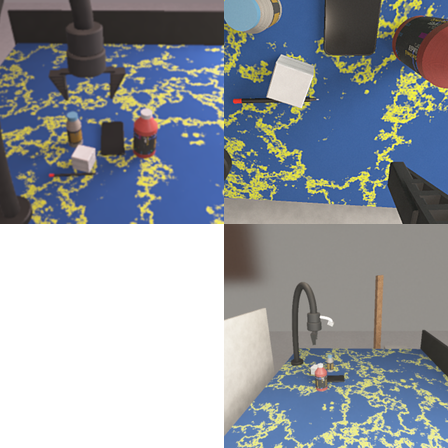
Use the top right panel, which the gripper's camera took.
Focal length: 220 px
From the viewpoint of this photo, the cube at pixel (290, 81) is 0.28 meters away.
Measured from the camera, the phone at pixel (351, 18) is 0.29 meters away.
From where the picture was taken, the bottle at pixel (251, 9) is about 0.19 meters away.
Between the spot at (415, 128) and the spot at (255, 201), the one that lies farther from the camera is the spot at (255, 201).
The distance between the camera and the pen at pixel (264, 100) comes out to 0.33 meters.
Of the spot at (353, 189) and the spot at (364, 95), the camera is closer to the spot at (364, 95).
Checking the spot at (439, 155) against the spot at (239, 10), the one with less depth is the spot at (239, 10).
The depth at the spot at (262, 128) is 0.36 meters.
